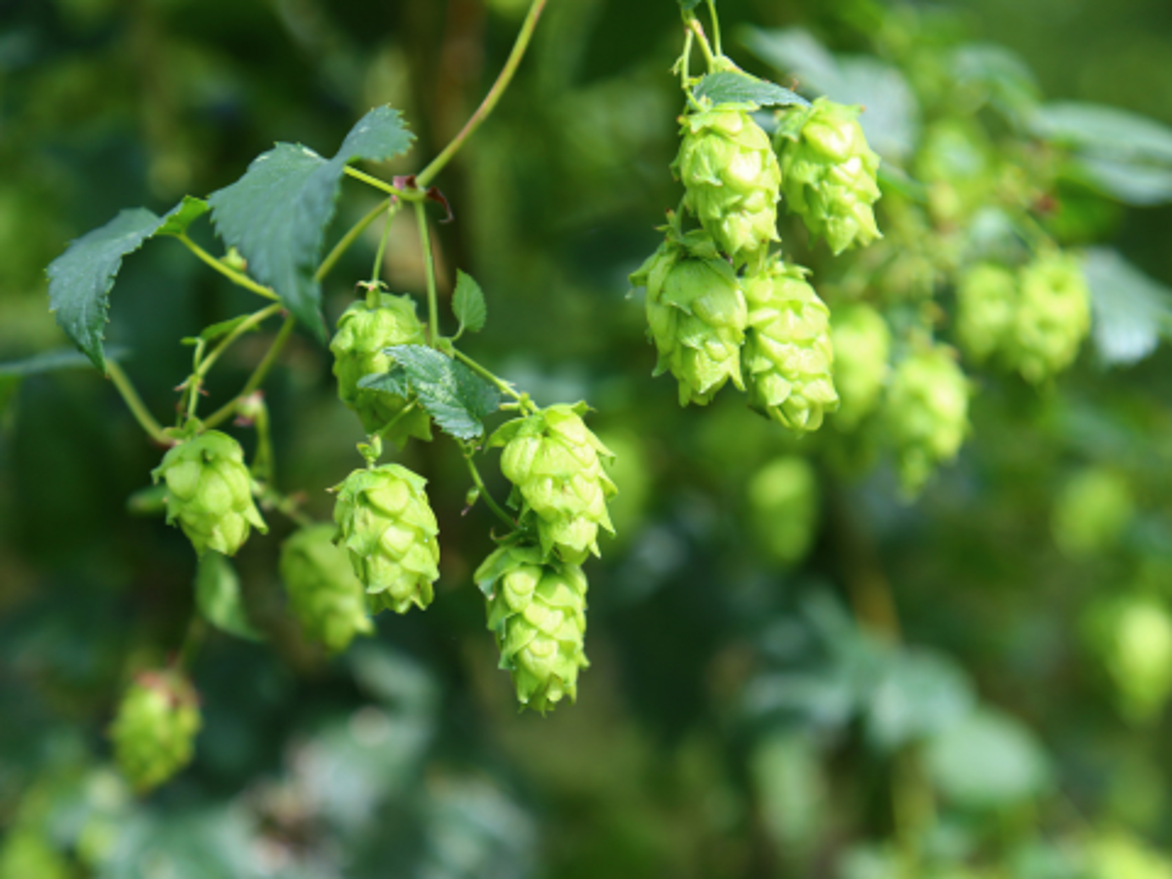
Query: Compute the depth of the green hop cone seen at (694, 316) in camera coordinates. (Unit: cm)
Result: Around 31.4 centimeters.
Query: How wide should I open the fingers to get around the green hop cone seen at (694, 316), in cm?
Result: Around 1.8 centimeters.
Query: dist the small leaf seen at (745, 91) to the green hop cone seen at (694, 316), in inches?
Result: Around 1.7 inches.
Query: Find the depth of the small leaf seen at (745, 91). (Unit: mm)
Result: Around 311 millimeters.
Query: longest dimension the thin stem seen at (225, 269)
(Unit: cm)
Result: Around 2.4 centimeters.
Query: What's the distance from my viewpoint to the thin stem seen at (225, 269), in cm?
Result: Around 34.3 centimeters.
